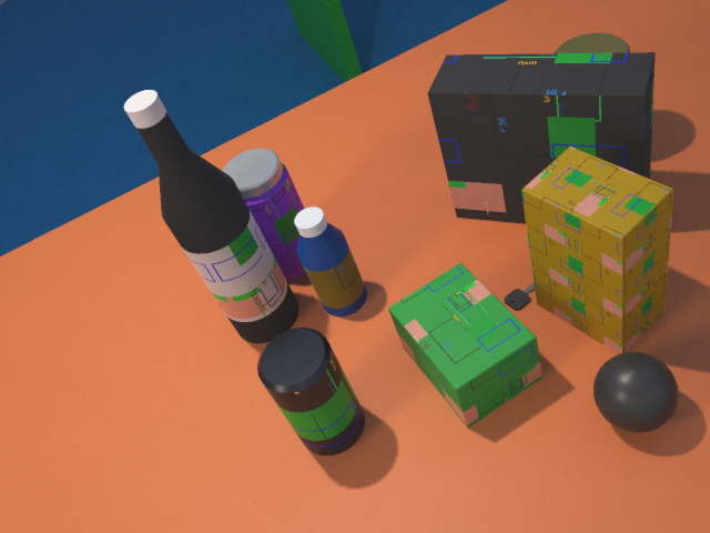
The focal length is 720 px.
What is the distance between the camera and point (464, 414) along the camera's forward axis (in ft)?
2.092

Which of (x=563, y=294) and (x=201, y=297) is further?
(x=201, y=297)

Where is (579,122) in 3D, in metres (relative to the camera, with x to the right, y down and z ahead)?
(0.209, -0.134, 0.667)

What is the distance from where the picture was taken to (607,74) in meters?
0.651

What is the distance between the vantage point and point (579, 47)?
76.4 cm

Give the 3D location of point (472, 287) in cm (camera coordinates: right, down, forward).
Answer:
(11.0, 1.9, 67.5)

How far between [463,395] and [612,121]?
0.284 metres

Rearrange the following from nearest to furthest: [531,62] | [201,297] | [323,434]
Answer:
[323,434]
[531,62]
[201,297]

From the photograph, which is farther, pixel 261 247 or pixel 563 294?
pixel 261 247

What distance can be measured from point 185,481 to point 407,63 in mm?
680

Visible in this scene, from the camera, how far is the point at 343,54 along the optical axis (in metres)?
2.057

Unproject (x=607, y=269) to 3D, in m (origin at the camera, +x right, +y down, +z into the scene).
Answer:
(0.207, 0.002, 0.588)

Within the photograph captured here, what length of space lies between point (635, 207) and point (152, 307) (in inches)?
22.47

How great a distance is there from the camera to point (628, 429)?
585mm

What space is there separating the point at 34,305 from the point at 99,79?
197.1 cm

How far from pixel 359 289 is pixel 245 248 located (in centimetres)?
14.1

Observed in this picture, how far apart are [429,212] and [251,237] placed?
0.247 metres

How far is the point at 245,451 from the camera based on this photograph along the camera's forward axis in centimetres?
70.4

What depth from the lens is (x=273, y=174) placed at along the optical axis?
738mm

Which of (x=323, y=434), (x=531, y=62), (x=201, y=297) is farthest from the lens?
(x=201, y=297)

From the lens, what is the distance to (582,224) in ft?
1.884

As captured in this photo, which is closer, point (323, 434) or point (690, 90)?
point (323, 434)

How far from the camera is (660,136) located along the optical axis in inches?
32.81
